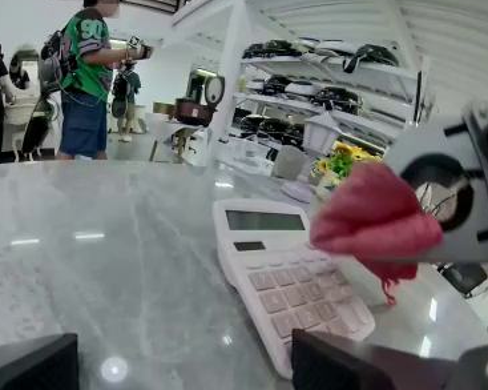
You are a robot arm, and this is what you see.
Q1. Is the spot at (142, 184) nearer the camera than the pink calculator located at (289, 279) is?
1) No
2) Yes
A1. 1

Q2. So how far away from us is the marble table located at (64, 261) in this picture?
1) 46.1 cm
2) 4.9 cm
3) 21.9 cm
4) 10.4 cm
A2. 4

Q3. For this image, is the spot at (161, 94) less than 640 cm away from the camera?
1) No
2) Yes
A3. 2

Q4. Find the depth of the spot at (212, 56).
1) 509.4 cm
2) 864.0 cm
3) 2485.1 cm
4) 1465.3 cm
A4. 1

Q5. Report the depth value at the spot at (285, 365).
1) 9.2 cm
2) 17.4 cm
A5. 1

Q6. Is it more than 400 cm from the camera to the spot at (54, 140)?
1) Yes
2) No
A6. 2

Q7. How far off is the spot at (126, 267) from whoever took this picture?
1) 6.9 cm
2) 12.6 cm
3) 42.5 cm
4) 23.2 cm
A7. 2

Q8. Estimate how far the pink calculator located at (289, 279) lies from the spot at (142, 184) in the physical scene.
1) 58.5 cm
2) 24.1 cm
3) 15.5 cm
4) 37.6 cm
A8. 2

